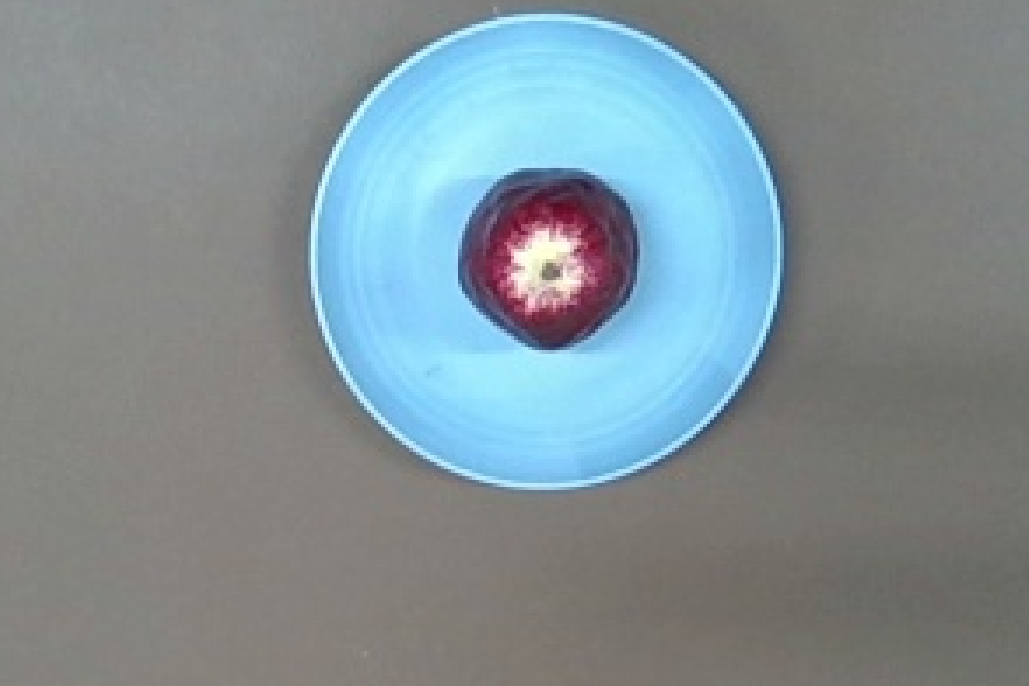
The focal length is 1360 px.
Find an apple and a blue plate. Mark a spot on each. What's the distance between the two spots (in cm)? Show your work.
Apple: at (551, 246), depth ≈ 51.6 cm
Blue plate: at (551, 89), depth ≈ 57.7 cm
Difference across the image ≈ 7.7 cm
Depth difference = 57.7 - 51.6 = 6.1 cm
Total distance = sqrt(difference across the image^2 + depth difference^2) = sqrt(7.7^2 + 6.1^2) = 9.8 cm
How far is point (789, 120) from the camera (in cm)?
58.1
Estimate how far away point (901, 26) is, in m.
0.570
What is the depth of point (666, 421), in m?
0.591
